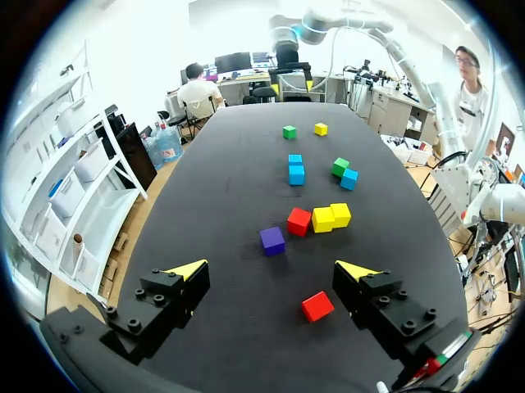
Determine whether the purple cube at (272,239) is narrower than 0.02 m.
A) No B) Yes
A
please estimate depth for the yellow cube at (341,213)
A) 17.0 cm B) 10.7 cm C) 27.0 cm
C
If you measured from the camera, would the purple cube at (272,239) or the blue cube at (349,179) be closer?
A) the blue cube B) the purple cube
B
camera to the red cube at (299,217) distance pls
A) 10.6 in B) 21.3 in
A
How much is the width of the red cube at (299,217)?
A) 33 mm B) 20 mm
A
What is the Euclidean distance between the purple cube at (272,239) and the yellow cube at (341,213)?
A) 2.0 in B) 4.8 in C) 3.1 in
B
